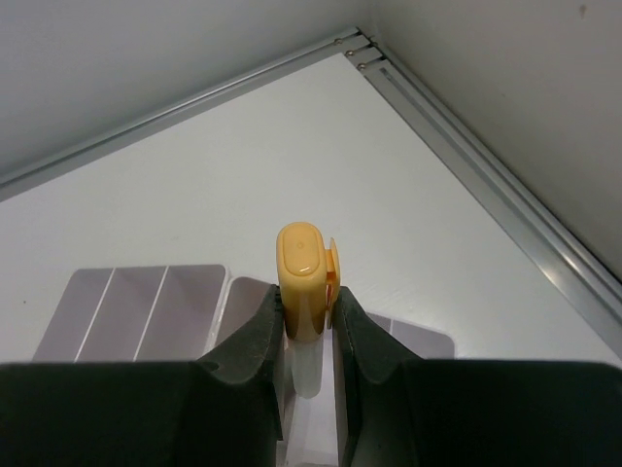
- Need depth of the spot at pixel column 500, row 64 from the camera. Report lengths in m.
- about 0.388 metres
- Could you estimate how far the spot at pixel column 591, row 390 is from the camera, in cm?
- about 3.3 centimetres
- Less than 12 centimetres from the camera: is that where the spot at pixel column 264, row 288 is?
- no
